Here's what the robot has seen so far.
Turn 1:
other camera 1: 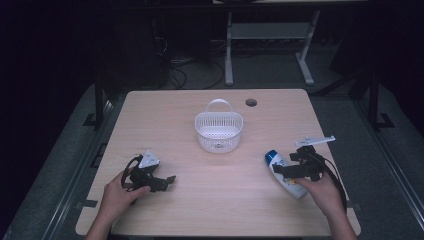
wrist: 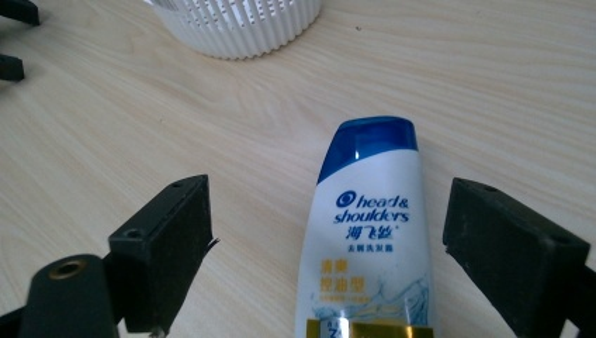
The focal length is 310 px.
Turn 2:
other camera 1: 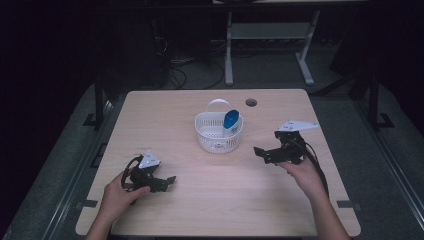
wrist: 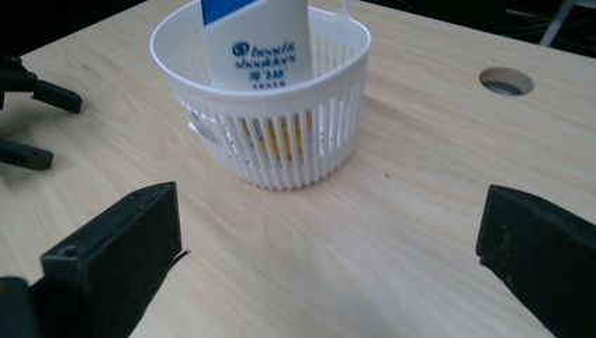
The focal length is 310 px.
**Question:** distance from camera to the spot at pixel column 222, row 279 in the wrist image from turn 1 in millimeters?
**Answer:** 171 mm

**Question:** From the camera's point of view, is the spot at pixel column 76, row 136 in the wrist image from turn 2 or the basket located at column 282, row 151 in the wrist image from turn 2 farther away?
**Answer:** the spot at pixel column 76, row 136 in the wrist image from turn 2

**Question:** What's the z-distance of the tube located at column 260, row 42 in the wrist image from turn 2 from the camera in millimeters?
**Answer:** 157 mm

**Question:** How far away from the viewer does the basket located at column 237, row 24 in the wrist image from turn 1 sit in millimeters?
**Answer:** 210 mm

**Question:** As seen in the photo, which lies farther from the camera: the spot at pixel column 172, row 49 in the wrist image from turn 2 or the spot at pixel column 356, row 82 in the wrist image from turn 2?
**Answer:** the spot at pixel column 172, row 49 in the wrist image from turn 2

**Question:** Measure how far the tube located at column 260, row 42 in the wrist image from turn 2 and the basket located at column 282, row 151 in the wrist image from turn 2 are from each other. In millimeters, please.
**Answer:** 72 mm

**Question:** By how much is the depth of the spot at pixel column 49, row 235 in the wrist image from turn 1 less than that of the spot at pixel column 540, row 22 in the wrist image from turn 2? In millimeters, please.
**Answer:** 1267 mm

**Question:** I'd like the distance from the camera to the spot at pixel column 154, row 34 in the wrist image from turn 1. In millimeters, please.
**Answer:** 283 mm

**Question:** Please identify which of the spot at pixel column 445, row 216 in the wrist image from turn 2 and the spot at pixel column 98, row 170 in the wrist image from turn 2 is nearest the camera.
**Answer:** the spot at pixel column 445, row 216 in the wrist image from turn 2

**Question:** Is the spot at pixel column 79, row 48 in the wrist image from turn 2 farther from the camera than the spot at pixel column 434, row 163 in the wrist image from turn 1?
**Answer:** yes

